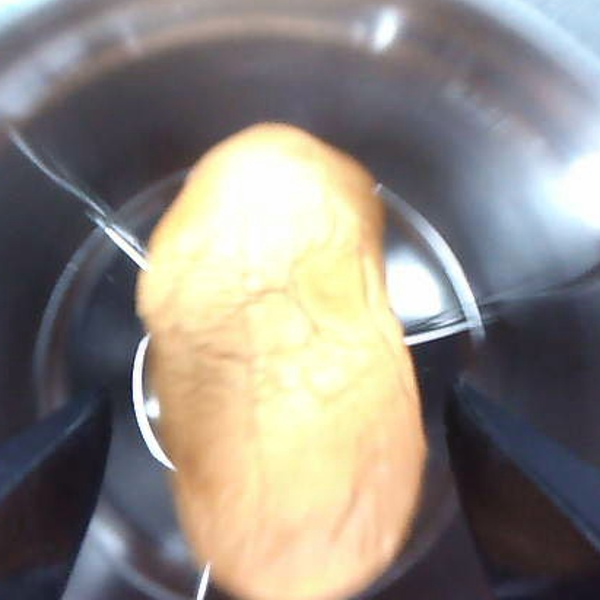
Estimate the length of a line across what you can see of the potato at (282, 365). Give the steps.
True span: about 4.5 cm
Opposite edges: (152, 391), (403, 342)
Span in pixels = sqrt((403 - 152)^2 + (391 - 342)^2) = 256 px
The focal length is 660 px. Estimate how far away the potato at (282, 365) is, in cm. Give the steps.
Depth = focal length * true span / span in pixels = 660 * 4.5 / 256 = 11.6 cm
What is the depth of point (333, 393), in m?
0.11
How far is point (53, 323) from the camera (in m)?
0.16
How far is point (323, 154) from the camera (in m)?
0.12
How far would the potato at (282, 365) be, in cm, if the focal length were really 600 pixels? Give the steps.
Depth = focal length * true span / span in pixels = 600 * 4.5 / 256 = 10.5 cm
